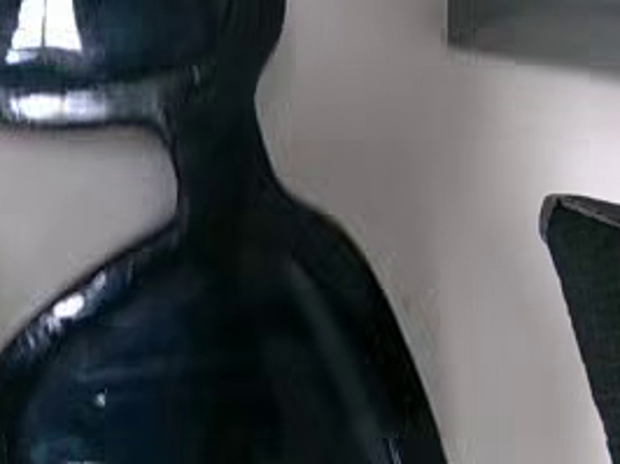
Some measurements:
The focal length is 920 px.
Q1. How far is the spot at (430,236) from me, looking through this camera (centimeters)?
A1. 11.8 centimeters.

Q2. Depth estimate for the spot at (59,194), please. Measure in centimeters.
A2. 11.0 centimeters.

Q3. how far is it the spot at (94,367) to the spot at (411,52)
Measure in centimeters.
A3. 5.6 centimeters.

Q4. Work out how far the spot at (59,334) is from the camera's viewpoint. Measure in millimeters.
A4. 97 millimeters.

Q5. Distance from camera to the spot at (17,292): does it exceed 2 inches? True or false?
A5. True.

